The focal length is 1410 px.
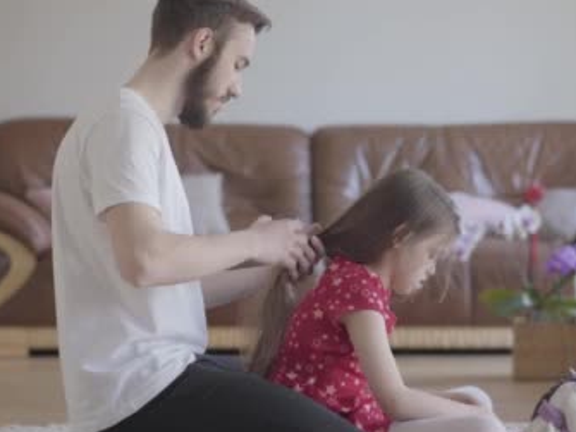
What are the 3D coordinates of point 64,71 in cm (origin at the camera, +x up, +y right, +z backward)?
(64, -99, -626)

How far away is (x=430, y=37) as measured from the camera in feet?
20.6

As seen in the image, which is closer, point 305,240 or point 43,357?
point 305,240

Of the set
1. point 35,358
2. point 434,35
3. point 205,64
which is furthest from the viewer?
point 434,35

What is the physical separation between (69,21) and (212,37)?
398 cm

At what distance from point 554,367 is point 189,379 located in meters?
2.29

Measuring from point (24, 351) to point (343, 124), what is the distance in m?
1.77

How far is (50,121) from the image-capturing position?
6049mm

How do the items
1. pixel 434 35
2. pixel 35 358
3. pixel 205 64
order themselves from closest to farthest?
pixel 205 64
pixel 35 358
pixel 434 35

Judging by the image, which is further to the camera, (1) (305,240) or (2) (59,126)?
(2) (59,126)

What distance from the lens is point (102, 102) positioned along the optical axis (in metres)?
2.42

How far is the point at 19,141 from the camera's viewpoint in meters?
5.96

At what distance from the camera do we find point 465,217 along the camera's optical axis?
5473 millimetres

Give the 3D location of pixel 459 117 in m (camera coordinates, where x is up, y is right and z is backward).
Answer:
(0.44, 0.77, -6.29)

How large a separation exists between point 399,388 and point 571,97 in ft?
13.3

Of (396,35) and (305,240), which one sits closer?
(305,240)

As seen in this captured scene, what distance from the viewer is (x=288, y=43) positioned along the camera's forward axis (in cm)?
627

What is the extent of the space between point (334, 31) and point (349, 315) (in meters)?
3.92

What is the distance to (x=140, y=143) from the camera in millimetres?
2318

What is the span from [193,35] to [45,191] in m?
3.38

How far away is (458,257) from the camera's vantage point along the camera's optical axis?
16.8 feet

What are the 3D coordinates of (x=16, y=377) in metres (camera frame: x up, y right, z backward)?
(-0.53, -0.89, -4.61)

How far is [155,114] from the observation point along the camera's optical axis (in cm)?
242
